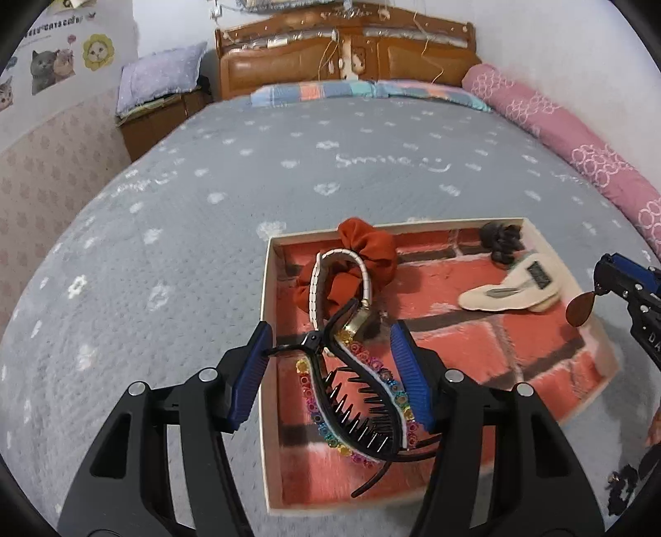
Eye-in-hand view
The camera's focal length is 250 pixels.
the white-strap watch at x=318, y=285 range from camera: 0.199 metres
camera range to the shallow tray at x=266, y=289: 0.209 metres
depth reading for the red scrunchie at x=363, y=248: 0.218 metres
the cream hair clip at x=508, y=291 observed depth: 0.209 metres
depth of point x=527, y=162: 0.507 metres
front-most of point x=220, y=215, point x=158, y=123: point x=220, y=215
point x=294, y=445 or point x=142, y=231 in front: point x=294, y=445
